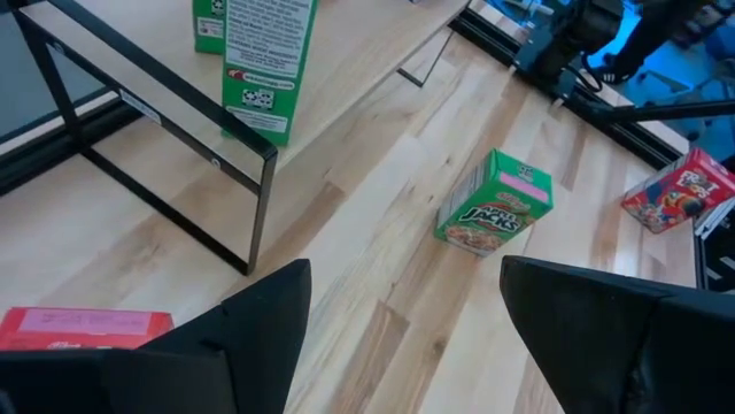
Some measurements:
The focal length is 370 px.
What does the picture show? A gripper's-eye view of small cereal boxes on a wooden table beside a black-framed shelf.
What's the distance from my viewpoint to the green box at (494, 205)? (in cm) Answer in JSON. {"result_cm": 37.3}
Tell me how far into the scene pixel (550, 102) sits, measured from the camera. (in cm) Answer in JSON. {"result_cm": 70.3}
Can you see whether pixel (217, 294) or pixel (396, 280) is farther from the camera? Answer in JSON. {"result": "pixel (396, 280)"}
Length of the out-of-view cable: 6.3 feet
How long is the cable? The cable is 6.3 feet long.
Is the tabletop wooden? Yes, it looks like wood.
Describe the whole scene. Small cereal boxes in green and red sit on a light wooden surface, with more green boxes on a raised wooden shelf with a black metal frame. Two dark gripper fingers reach in from the bottom edge. Black equipment and a blue-tinted background are visible at the upper right.
